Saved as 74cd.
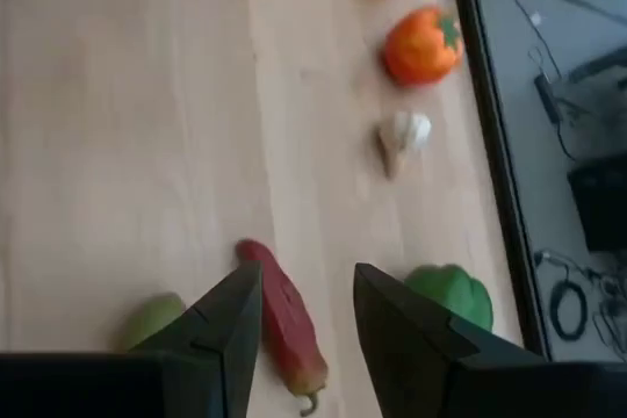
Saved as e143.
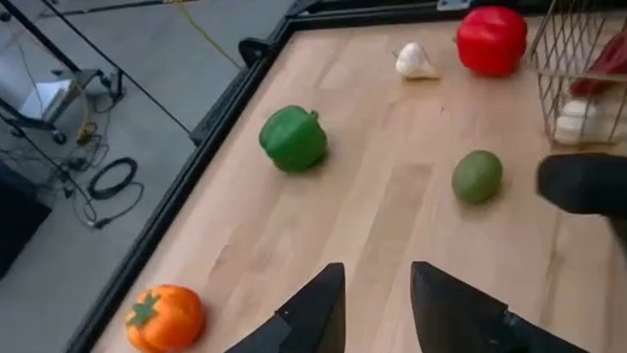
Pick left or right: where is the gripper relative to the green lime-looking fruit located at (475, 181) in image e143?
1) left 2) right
1
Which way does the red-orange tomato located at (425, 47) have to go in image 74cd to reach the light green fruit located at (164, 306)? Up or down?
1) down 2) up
1
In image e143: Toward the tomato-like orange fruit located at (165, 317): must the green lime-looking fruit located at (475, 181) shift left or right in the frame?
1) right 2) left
2
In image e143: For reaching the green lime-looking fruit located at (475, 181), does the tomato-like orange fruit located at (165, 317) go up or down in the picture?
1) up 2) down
1
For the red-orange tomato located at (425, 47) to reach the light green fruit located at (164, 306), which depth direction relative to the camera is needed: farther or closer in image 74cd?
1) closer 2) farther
1
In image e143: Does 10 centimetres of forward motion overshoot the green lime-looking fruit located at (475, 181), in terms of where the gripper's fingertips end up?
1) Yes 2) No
2
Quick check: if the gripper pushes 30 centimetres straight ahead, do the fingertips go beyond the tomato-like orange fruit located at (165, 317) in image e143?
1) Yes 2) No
1
